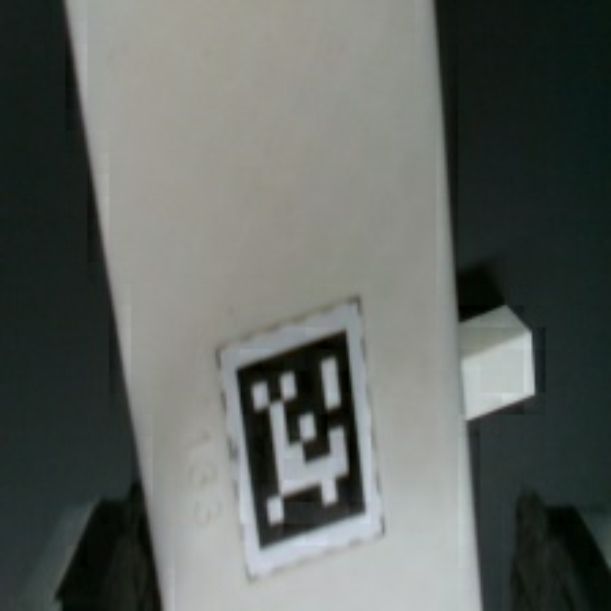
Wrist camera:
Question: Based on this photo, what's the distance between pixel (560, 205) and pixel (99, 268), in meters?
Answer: Approximately 0.260 m.

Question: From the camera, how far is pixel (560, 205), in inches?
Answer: Approximately 9.6 in.

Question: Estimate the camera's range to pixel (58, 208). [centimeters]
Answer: Approximately 23.8 cm.

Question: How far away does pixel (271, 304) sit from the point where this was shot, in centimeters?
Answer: Approximately 7.2 cm.

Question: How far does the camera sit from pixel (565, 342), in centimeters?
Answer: Approximately 25.6 cm.

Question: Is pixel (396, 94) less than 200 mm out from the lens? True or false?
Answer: True.

